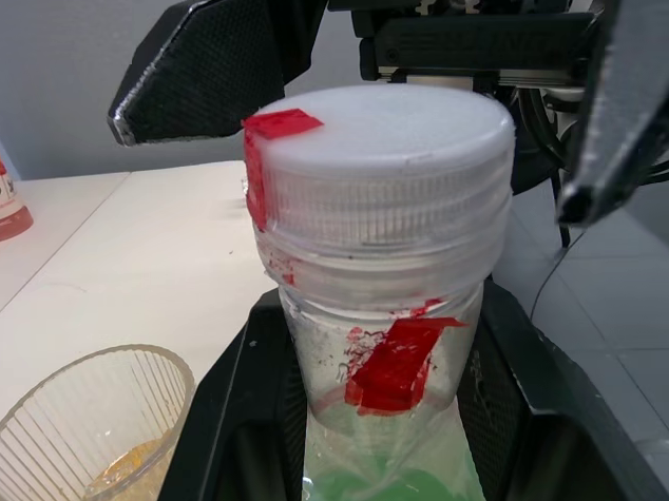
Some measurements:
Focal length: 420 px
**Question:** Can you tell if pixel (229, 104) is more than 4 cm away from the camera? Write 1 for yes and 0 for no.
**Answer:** 1

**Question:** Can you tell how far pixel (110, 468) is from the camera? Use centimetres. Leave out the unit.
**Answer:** 18.5

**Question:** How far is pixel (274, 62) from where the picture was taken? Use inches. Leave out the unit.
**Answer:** 3.7

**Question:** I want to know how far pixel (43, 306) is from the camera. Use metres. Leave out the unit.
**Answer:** 0.355

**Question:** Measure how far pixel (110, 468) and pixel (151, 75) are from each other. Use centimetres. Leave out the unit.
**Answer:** 18.9

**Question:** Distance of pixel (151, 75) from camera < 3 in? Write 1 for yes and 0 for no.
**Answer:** 1

